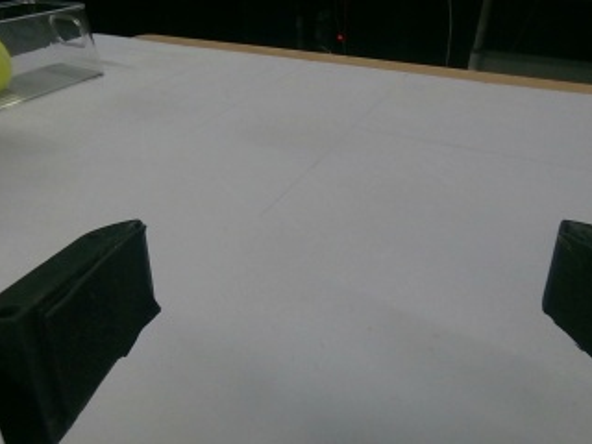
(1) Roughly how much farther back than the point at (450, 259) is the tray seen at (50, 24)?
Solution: 20.6 cm
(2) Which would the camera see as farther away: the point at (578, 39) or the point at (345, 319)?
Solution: the point at (578, 39)
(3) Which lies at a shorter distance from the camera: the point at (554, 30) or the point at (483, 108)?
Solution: the point at (483, 108)
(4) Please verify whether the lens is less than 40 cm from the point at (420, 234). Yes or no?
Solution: yes
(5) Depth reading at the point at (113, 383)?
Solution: 15.5 cm
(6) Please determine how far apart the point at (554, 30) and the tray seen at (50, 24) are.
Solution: 146.5 cm
